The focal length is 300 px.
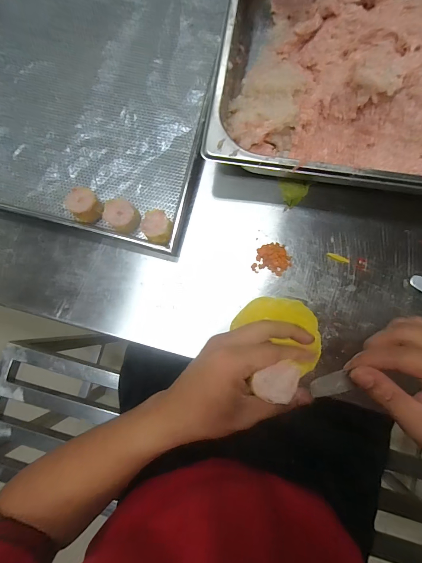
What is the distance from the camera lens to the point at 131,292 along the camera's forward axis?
15.45 inches

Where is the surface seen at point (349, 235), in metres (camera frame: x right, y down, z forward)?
(0.178, -0.059, 0.382)

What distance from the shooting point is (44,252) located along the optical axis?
1.347 feet

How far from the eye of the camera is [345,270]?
0.380 m

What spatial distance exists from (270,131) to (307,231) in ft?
0.439

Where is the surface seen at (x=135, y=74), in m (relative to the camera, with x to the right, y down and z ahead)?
(-0.108, -0.296, 0.423)

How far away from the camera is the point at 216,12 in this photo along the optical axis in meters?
0.417

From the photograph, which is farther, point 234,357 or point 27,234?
point 27,234

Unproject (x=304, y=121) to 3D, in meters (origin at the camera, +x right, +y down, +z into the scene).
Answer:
(0.118, -0.201, 0.374)

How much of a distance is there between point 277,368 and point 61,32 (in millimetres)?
563

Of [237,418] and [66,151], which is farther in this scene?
[66,151]

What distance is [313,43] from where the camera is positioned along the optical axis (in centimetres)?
39.5

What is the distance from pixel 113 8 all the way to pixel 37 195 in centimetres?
30.4

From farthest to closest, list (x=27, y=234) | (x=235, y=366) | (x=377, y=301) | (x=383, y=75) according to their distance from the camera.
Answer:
1. (x=27, y=234)
2. (x=377, y=301)
3. (x=383, y=75)
4. (x=235, y=366)

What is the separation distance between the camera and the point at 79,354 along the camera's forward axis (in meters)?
0.986

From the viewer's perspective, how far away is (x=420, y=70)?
317mm

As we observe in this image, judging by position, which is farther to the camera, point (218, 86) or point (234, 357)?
point (218, 86)

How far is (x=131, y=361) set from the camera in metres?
0.488

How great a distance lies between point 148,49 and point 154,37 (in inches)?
0.81

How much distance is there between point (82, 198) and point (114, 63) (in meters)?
0.218

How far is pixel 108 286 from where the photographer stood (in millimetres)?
394

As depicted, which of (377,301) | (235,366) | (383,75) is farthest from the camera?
(377,301)
